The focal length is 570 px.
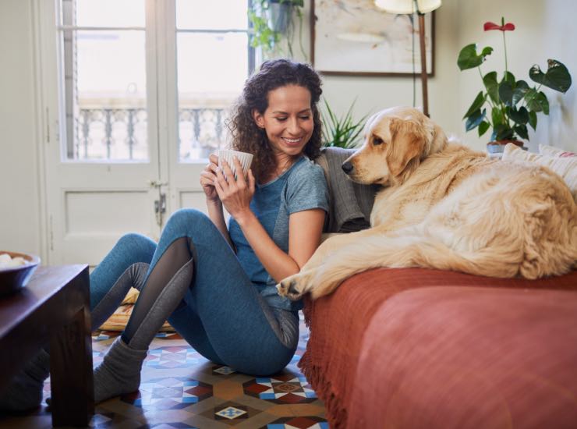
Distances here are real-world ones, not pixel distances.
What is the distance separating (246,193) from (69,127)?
250cm

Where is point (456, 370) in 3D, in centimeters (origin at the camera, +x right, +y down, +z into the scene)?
(19, 18, 66)

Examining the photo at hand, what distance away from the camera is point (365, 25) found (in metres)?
3.50

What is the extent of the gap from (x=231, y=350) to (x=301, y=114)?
686mm

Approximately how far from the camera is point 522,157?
1.66m

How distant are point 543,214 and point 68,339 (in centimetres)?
108

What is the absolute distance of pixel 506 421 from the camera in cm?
57

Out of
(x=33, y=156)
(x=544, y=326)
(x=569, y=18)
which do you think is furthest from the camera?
(x=33, y=156)

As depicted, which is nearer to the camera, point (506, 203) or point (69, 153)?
point (506, 203)

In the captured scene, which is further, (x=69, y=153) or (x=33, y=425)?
(x=69, y=153)

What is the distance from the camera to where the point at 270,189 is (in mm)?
1668

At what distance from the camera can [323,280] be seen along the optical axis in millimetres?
1218

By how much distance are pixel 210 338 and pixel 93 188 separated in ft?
7.39

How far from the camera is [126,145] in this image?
144 inches

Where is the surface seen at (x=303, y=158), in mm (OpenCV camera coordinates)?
(44, -161, 1656)

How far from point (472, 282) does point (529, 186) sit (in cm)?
30

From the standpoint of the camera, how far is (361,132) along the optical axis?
3500 millimetres

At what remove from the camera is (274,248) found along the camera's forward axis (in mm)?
1490

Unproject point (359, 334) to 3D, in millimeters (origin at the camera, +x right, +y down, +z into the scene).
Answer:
(122, 205, 982)

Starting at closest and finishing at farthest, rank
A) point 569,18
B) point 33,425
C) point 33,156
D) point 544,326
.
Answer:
point 544,326 → point 33,425 → point 569,18 → point 33,156

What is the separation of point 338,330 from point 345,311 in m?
0.04

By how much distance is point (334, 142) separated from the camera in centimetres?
309

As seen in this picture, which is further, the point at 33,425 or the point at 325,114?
the point at 325,114
